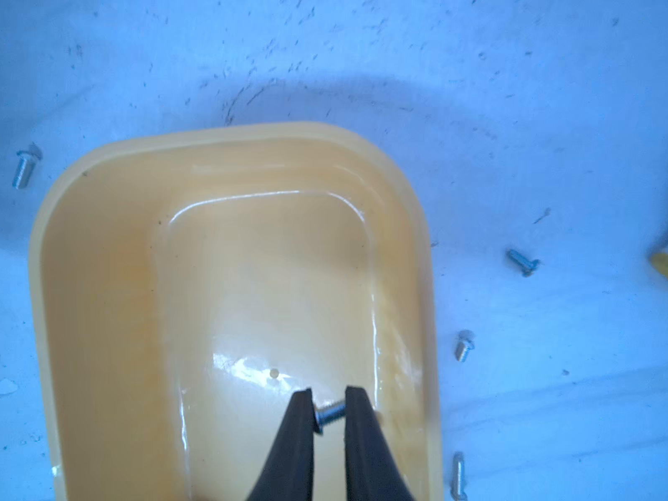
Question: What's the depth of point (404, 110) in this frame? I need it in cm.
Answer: Approx. 17.1 cm

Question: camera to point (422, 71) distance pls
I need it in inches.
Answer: Approx. 6.7 in

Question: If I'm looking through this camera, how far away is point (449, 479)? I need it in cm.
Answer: Approx. 18.7 cm

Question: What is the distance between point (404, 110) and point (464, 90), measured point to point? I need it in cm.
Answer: Approx. 3.7 cm

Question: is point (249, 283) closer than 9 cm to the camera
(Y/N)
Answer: N

